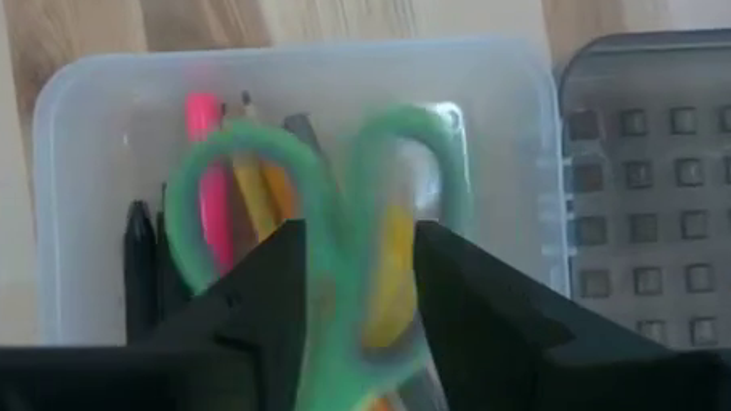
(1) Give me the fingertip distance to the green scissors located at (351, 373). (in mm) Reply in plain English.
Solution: 56 mm away.
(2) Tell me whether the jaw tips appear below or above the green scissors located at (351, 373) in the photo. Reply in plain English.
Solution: In the photo, the jaw tips are above the green scissors located at (351, 373).
